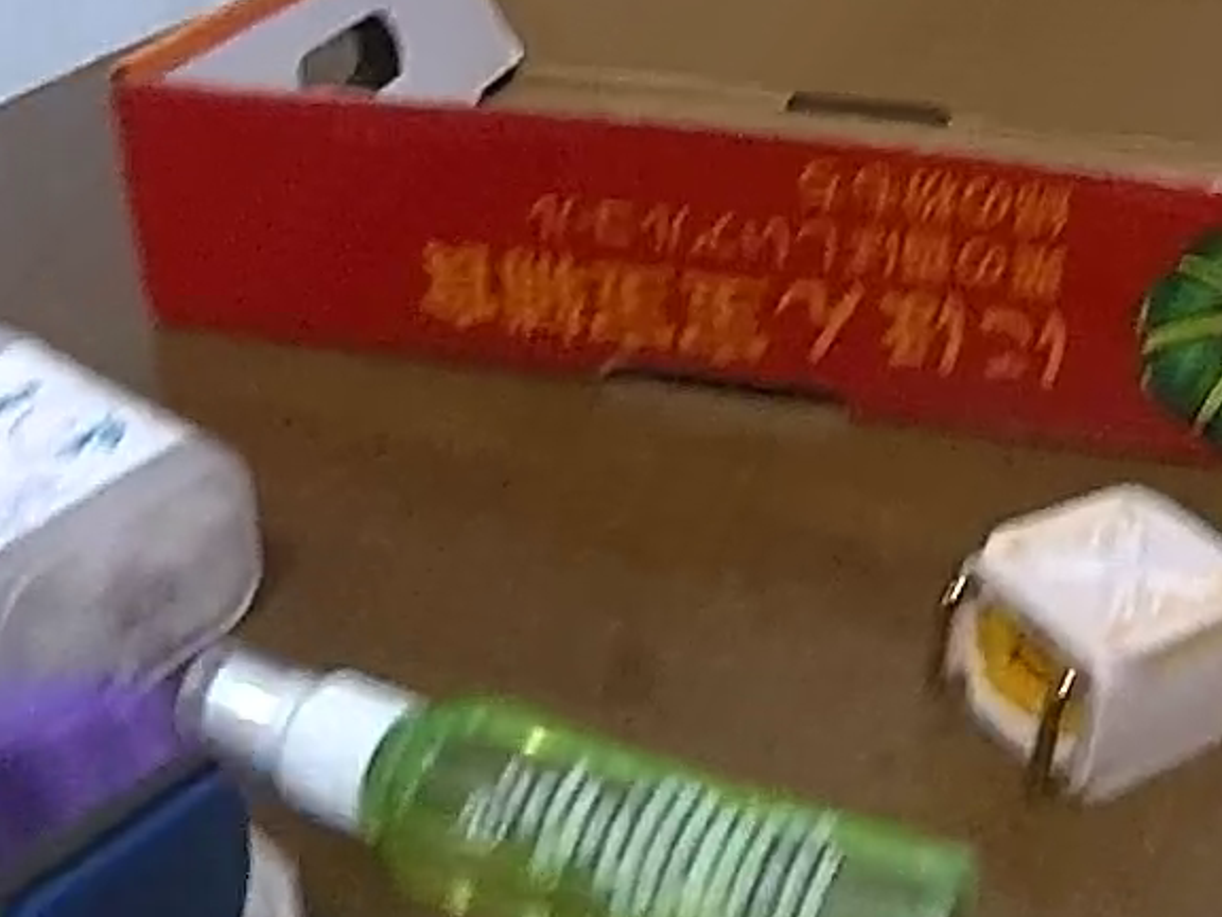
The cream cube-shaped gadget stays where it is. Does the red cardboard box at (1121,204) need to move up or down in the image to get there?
down
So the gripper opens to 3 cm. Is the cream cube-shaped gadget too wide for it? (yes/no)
yes
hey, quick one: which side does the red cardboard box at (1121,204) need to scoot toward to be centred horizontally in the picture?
left
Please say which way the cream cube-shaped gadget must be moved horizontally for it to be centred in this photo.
left
